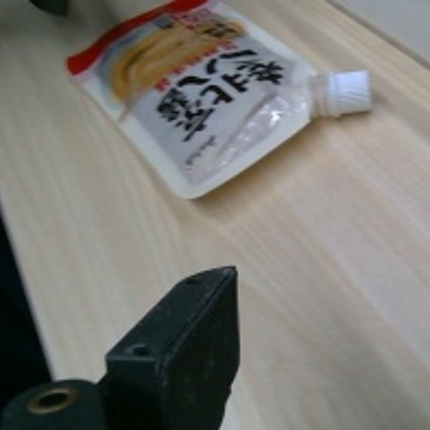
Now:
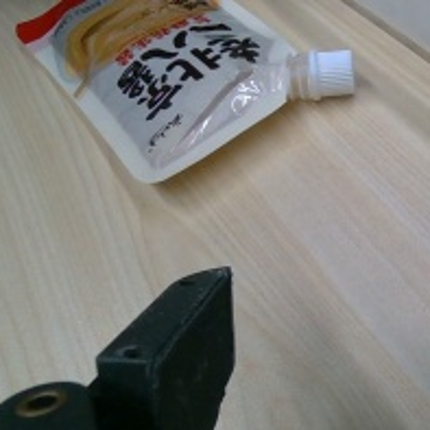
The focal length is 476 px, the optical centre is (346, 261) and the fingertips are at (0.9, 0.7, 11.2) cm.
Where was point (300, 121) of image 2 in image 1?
[322, 136]
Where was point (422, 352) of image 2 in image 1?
out of view
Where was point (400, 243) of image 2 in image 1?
[415, 246]
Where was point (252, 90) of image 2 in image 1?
[277, 111]
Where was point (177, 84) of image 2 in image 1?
[210, 107]
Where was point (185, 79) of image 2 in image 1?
[217, 103]
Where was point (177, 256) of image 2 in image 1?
[214, 262]
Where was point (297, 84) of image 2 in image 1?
[319, 103]
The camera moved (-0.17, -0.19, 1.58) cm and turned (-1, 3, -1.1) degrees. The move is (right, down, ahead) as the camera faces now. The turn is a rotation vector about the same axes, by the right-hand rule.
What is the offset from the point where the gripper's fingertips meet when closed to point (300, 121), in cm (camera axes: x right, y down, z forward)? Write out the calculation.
In image 1: (322, 136)
Lens distortion: small
With the camera's turn undone = (322, 136) rotated by (1, -3, 1.1) degrees = (299, 126)
Parallax in y = 126 - 121 = 5 px, too small to triangulate
Estimated depth ~ 19.7 cm
Right of the camera = (x - centre x) * depth / focal length = (300 - 346) * 19.7 / 476 = -1.9 cm
Down from the camera = (y - centre y) * depth / focal length = (121 - 261) * 19.7 / 476 = -5.8 cm
From the fingertips = (right, down, depth) - fingertips = (-1.9, -5.8, 19.7) - (0.9, 0.7, 11.2) = (-2.8, -6.5, 8.5) cm
Between the fingers? no
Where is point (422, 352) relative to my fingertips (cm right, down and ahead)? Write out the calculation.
In image 1: out of view, so can't triangulate
Estimated depth ~ 14.1 cm
Right of the camera = (x - centre x) * depth / focal length = (422 - 346) * 14.1 / 476 = 2.3 cm
Down from the camera = (y - centre y) * depth / focal length = (352 - 261) * 14.1 / 476 = 2.7 cm
From the fingertips = (right, down, depth) - fingertips = (2.3, 2.7, 14.1) - (0.9, 0.7, 11.2) = (1.4, 2.0, 2.9) cm
Between the fingers? no
